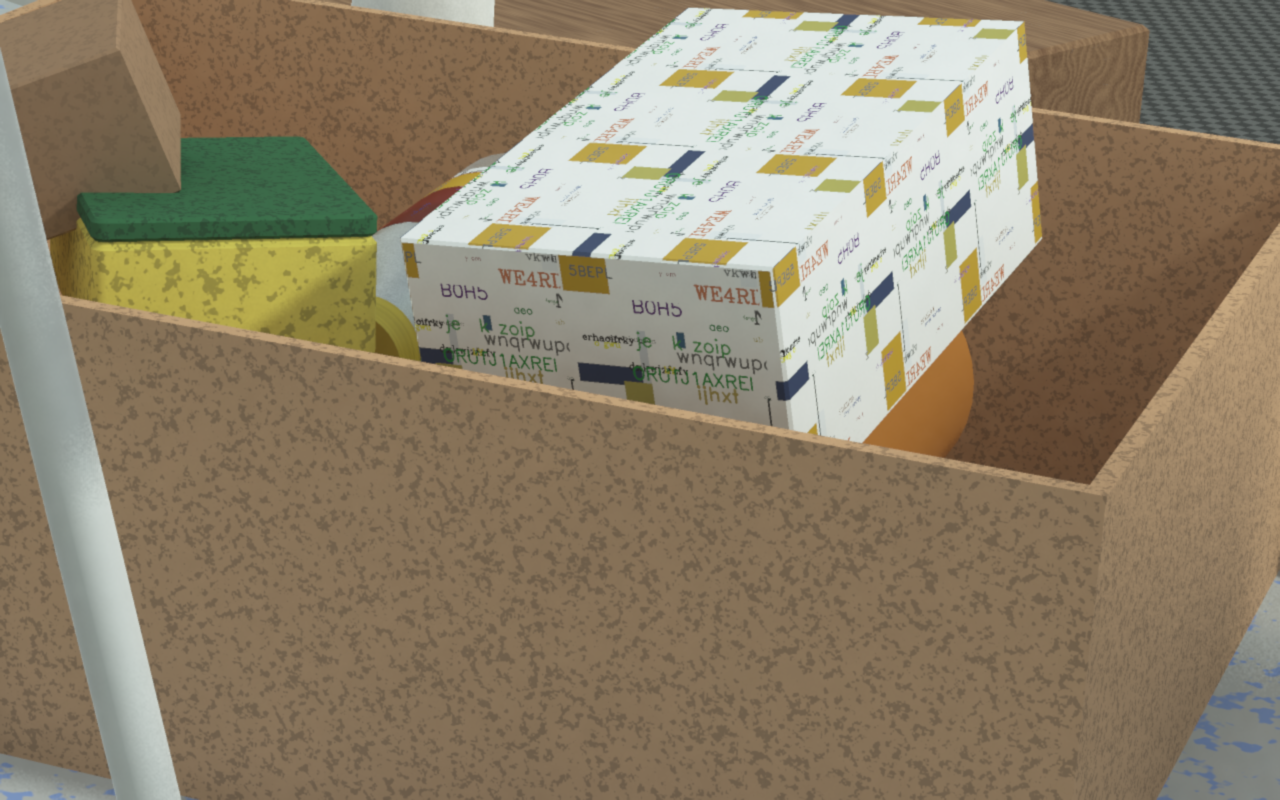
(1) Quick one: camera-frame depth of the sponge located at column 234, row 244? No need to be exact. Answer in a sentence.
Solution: From the lens, the sponge located at column 234, row 244 is about 34 in away.
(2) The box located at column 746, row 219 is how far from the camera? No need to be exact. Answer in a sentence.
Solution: The box located at column 746, row 219 has a depth from the camera of 31 in.
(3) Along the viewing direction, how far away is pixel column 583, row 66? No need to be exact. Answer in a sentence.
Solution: From the look of it, pixel column 583, row 66 is 41 in from the camera.
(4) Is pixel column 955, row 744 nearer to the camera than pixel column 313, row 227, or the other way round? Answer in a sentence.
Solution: Between pixel column 955, row 744 and pixel column 313, row 227, the nearer to the camera turns out to be pixel column 955, row 744.
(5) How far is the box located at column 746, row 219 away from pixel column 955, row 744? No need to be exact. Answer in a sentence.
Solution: The distance of the box located at column 746, row 219 from pixel column 955, row 744 is about 5 in.
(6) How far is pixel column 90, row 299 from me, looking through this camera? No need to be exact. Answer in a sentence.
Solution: The estimated depth of pixel column 90, row 299 from the camera is 34 in.
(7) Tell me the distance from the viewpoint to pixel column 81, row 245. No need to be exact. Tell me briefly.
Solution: Pixel column 81, row 245 is at a depth of 35 in.
